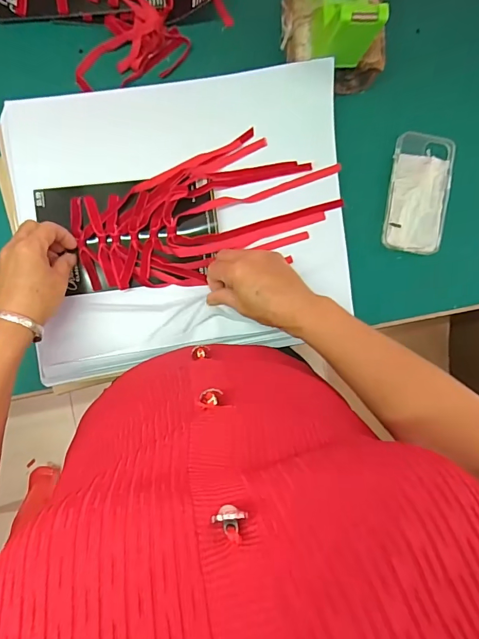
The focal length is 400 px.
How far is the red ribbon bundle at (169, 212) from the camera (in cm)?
46.4
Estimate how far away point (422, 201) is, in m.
0.515
